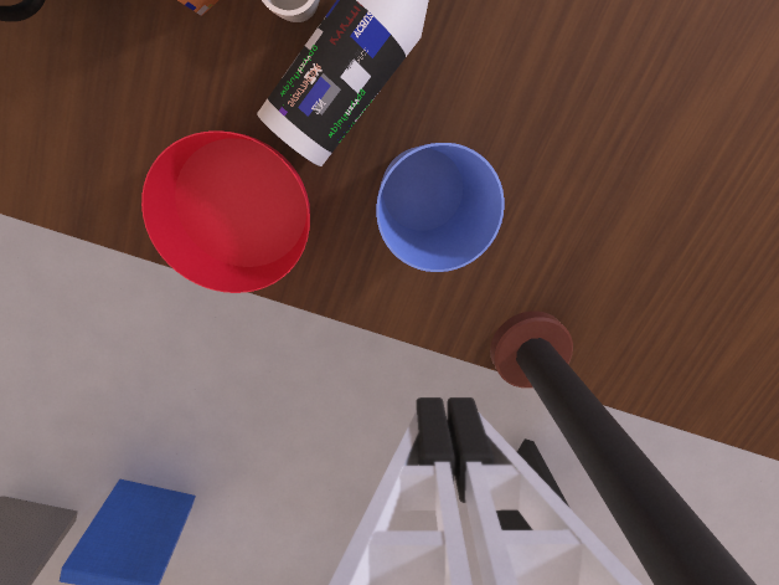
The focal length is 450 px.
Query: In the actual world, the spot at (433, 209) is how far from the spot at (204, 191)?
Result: 22.0 cm.
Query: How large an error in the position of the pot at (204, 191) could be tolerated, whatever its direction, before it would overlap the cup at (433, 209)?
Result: 6.0 cm.
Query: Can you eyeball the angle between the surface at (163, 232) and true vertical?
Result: 6 deg.
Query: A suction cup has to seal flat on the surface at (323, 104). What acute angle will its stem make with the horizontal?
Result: 79 deg.
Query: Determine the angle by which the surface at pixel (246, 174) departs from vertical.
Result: 90 deg.
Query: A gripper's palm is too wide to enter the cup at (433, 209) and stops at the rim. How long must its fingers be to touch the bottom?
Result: 10.1 cm.
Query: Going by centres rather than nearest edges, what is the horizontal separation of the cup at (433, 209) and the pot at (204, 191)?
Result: 17.6 cm.
